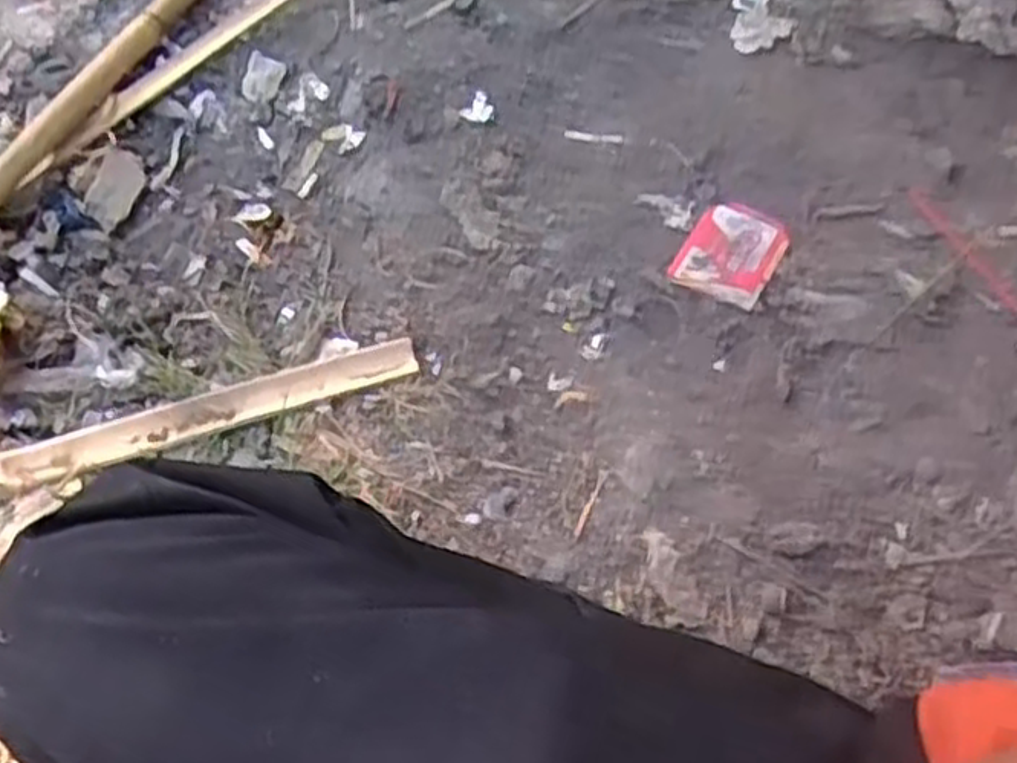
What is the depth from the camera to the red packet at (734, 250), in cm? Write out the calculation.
Edge pixels: (755, 210), (707, 295)
Actual size parallel to the image plane: about 8.4 cm
Size in the image = sqrt((755 - 707)^2 + (295 - 210)^2) = 98 px
Focal length: about 1050 px
Distance from the camera = focal length * actual size / size in the image = 1050 * 8.4 / 98 = 90.0 cm
